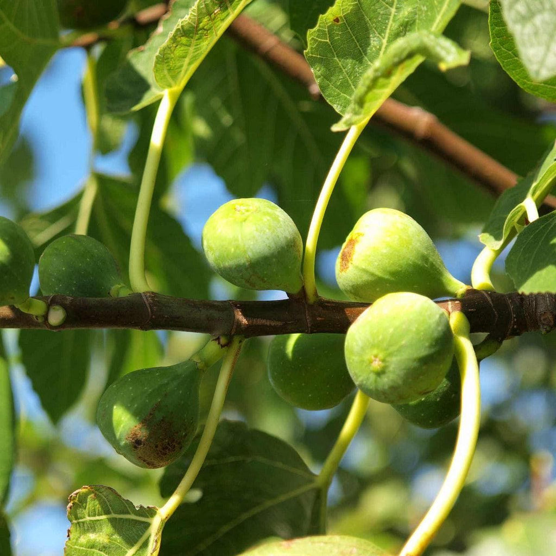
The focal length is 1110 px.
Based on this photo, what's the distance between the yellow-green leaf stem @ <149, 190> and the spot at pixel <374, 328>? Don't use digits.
twelve centimetres
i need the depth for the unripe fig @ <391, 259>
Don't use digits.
forty-one centimetres
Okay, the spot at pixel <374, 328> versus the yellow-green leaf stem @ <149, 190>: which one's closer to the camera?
the spot at pixel <374, 328>
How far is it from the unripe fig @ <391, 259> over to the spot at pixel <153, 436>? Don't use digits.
eleven centimetres
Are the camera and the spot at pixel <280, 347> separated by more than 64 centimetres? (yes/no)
no
